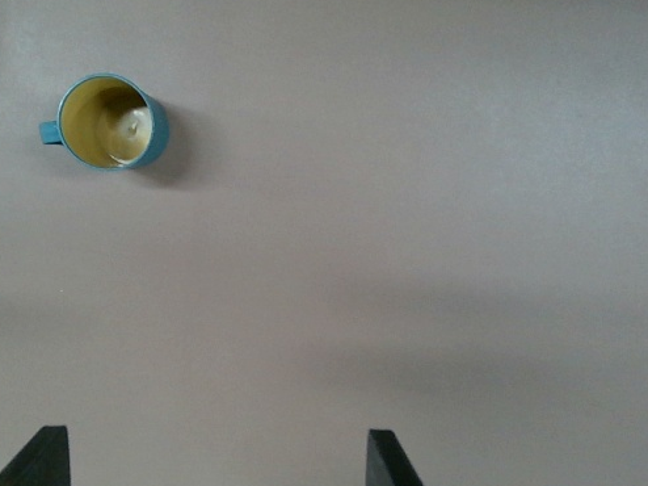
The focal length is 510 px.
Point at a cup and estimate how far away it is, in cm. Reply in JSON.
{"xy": [112, 125], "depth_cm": 51.8}
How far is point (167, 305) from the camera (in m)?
0.552
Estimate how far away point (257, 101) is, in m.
0.512
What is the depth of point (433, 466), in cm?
58.1
